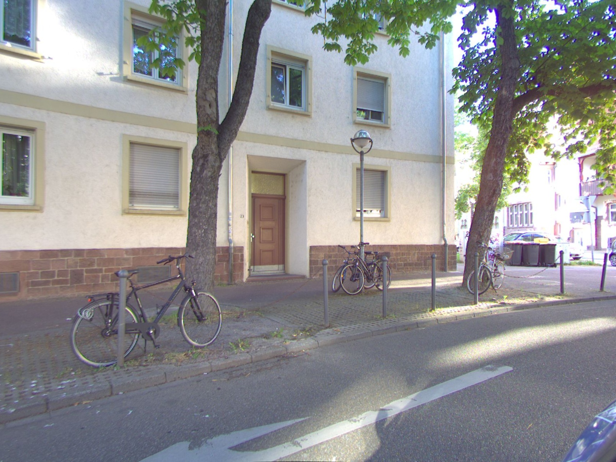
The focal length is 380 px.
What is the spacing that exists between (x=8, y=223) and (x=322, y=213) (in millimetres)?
7644

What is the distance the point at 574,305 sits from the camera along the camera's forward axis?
797 centimetres

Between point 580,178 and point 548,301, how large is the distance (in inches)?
1432

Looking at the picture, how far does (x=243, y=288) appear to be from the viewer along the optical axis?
30.3 feet

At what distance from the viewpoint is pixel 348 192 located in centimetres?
1217

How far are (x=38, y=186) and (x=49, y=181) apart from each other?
212mm

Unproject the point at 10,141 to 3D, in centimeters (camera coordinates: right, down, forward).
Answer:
(-624, -182, 789)

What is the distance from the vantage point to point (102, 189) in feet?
27.8

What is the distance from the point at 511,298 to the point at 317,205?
224 inches

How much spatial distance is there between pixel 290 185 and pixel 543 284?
25.0 ft

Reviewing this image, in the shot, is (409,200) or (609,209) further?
(609,209)

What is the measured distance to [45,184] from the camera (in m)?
7.83

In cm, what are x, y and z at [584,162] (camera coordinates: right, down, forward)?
(2638, -632, 3693)

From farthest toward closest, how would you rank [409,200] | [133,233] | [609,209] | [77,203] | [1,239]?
[609,209]
[409,200]
[133,233]
[77,203]
[1,239]

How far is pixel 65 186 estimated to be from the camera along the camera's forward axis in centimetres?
805

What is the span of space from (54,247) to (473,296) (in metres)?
9.09

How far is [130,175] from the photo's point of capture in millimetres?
8959

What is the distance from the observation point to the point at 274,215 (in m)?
11.7

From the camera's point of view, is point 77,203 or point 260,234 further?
point 260,234

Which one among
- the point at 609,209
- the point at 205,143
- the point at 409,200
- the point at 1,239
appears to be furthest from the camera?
the point at 609,209

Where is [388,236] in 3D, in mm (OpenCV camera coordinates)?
(2688, 196, 12790)

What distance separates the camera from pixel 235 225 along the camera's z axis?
10.3 metres

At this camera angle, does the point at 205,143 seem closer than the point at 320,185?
Yes
